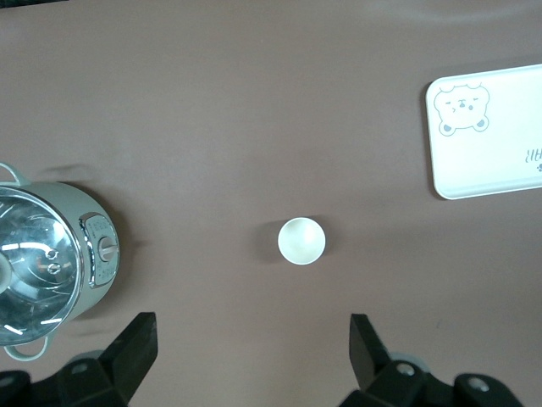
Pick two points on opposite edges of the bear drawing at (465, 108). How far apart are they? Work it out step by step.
Real size ~ 8.8 cm
Opposite edges: (439, 112), (486, 106)
Apparent size = sqrt((486 - 439)**2 + (112 - 106)**2) = 47 px
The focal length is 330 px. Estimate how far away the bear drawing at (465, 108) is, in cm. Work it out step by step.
Distance = focal length * real size / apparent size = 330 * 8.8 / 47 = 61.8 cm
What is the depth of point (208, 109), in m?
0.598
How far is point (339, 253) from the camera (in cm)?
62.1
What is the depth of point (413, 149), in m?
0.606
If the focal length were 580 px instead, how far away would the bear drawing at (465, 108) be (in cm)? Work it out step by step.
Distance = focal length * real size / apparent size = 580 * 8.8 / 47 = 108.6 cm
